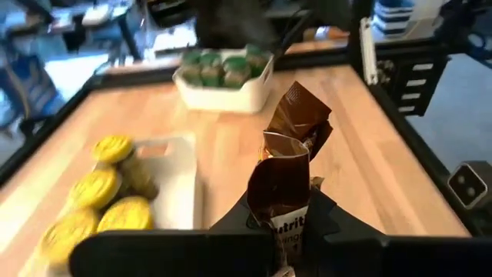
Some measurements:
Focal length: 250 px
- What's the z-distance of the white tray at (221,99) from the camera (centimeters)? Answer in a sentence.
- The camera's distance to the white tray at (221,99) comes out to 51.9cm.
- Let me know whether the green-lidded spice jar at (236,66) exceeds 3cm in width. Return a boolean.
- true
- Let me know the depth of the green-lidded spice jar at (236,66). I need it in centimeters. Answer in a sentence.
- Judging by eye, the green-lidded spice jar at (236,66) is 48.4cm from the camera.
